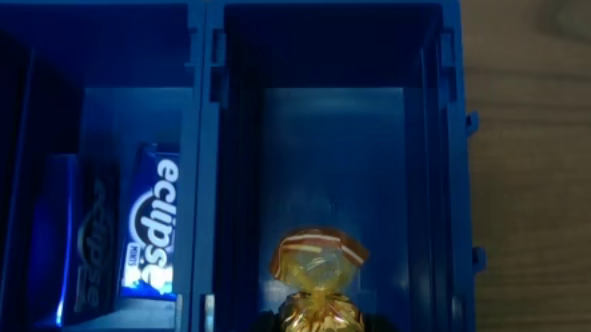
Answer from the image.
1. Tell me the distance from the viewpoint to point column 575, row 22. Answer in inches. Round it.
10 in
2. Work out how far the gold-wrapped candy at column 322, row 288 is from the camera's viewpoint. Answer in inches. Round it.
3 in
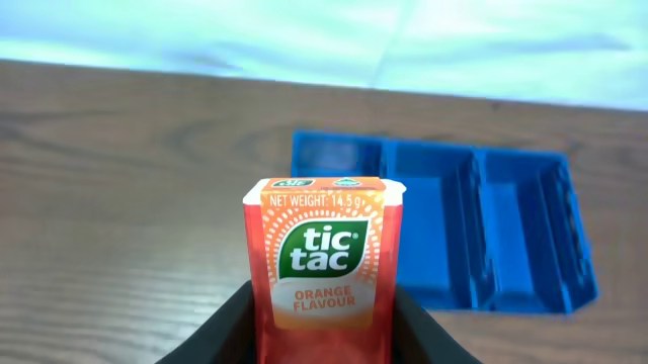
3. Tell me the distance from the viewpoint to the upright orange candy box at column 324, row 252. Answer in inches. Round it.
3 in
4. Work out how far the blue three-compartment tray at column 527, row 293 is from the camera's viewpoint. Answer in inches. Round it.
15 in
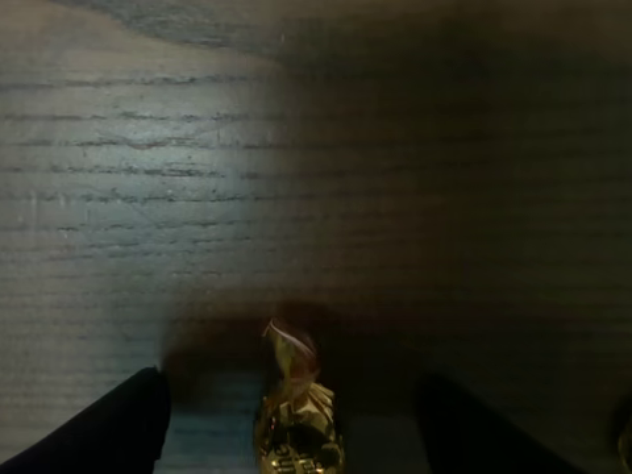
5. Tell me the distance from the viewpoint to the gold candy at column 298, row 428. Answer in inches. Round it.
3 in
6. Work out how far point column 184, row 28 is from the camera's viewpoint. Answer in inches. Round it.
3 in
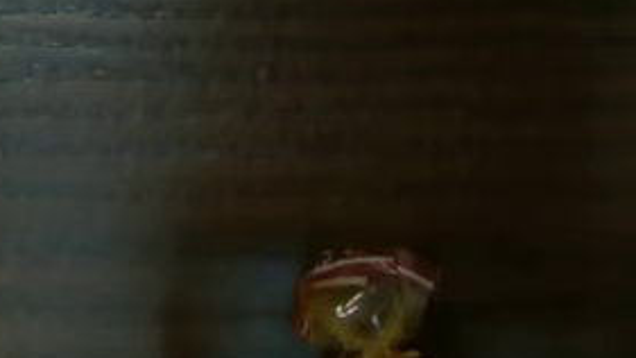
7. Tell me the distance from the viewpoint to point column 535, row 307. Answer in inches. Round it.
4 in
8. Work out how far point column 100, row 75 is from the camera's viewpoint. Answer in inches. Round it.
3 in
